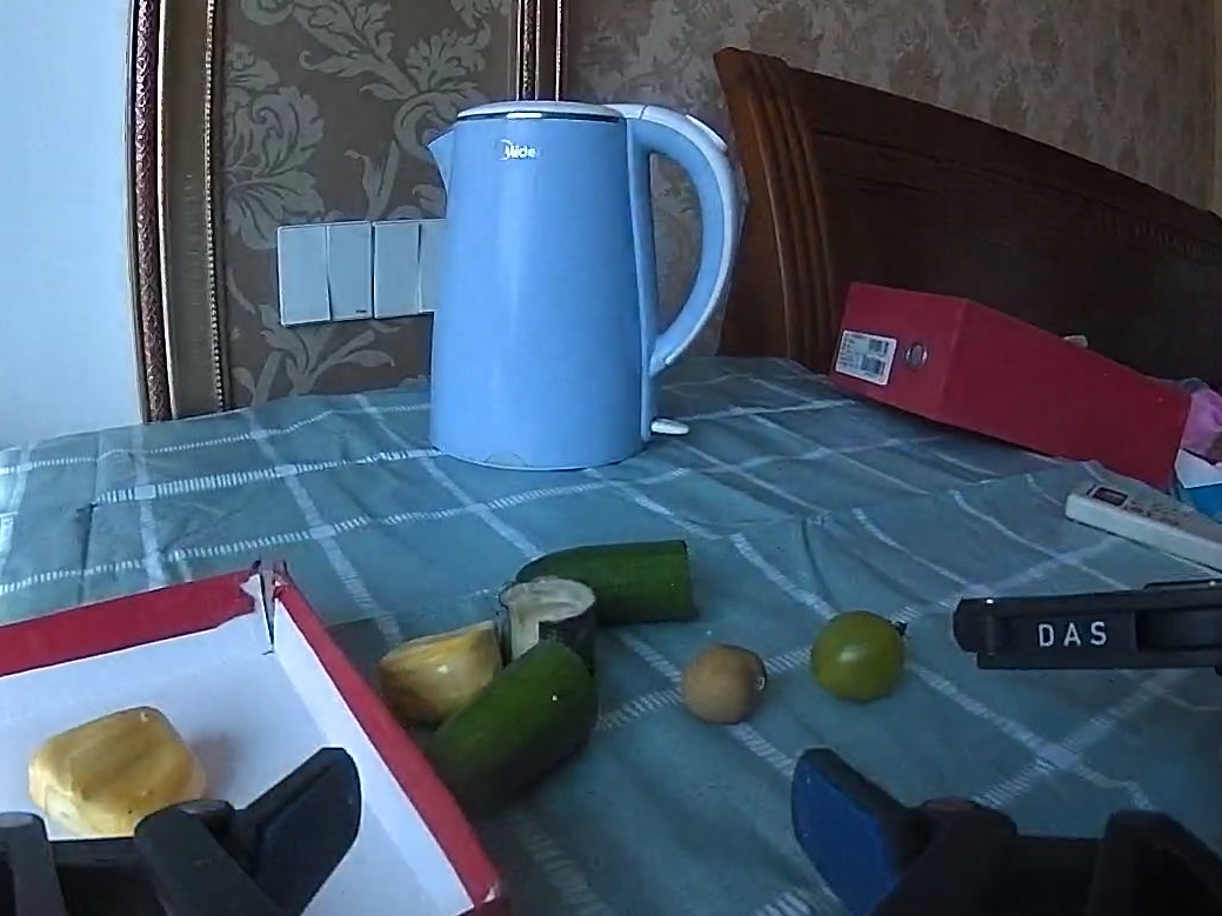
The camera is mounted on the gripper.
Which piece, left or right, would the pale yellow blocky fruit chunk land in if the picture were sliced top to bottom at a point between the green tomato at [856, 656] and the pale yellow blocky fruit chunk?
left

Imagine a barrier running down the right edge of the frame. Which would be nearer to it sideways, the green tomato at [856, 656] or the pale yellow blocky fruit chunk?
the green tomato

